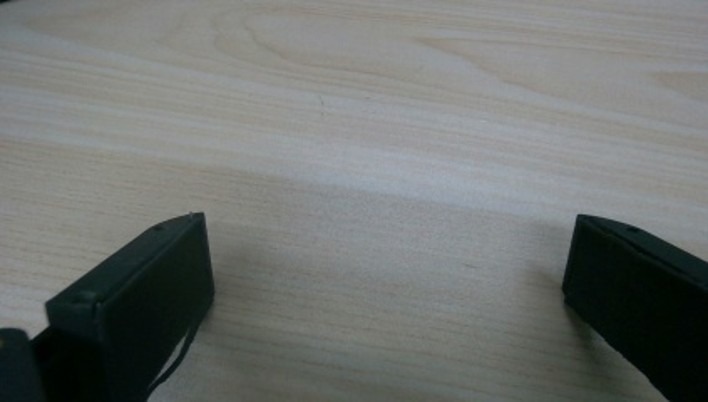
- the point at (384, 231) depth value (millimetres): 107
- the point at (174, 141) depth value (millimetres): 121
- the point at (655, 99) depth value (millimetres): 130
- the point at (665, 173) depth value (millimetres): 116
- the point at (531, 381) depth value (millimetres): 89
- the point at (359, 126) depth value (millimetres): 124
